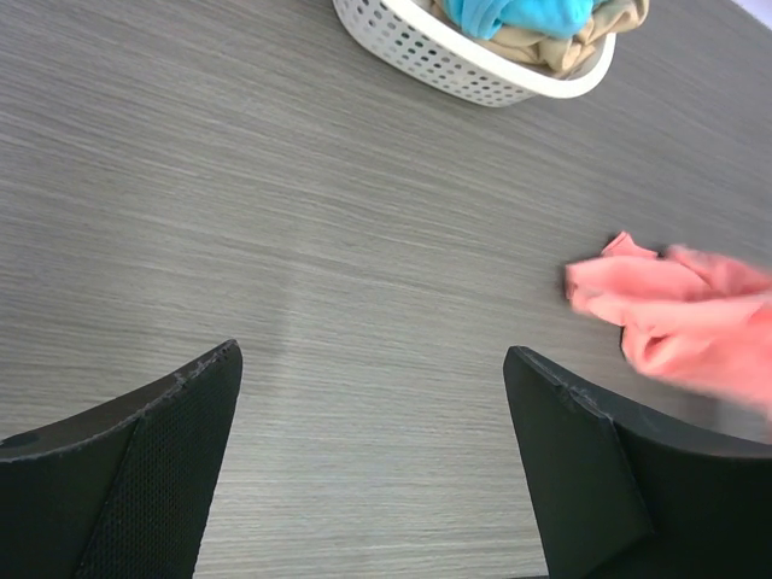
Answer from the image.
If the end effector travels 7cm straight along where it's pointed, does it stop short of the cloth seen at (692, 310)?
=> yes
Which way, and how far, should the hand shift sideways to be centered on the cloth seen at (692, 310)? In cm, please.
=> right: 29.2cm
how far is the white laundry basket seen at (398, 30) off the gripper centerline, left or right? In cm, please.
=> right: 1.3cm
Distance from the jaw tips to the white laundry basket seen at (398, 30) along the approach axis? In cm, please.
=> about 26.1cm
